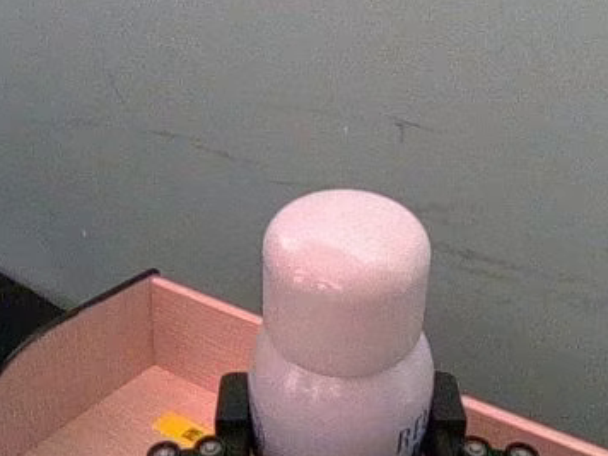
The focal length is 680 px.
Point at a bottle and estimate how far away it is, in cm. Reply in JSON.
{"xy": [342, 356], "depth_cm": 12.7}
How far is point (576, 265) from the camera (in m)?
0.302
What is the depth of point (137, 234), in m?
0.492
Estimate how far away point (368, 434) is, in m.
0.132
